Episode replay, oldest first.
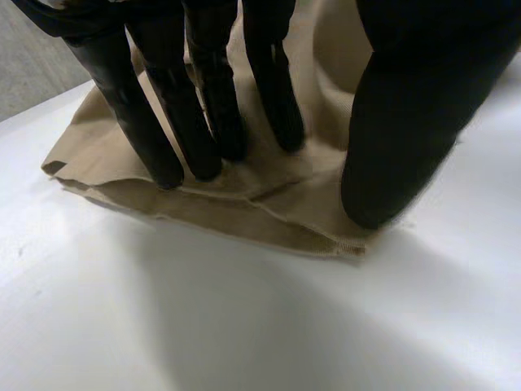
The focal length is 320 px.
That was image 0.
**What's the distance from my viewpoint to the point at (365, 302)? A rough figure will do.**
13 centimeters

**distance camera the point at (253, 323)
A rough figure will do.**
13 centimeters

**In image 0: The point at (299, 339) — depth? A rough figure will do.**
13 centimeters

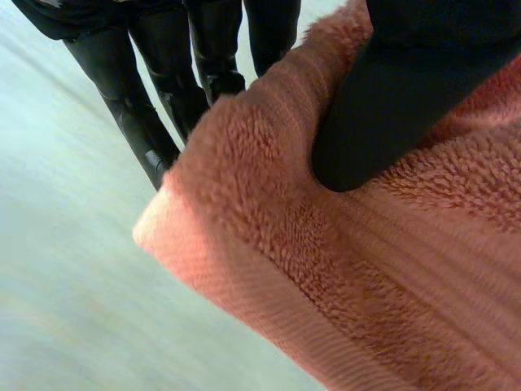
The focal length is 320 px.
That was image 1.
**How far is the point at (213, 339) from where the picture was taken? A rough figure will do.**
51 centimeters

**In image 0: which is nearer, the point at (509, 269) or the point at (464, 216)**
the point at (509, 269)

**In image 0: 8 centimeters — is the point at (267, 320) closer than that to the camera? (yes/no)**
no

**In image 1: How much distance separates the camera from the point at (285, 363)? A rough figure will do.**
52 centimeters

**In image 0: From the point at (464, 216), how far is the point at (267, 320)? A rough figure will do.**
11 centimeters

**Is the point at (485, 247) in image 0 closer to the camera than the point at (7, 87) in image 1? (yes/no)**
yes

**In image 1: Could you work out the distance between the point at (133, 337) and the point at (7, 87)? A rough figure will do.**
48 centimeters

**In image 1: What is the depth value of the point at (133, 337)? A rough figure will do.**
49 centimeters

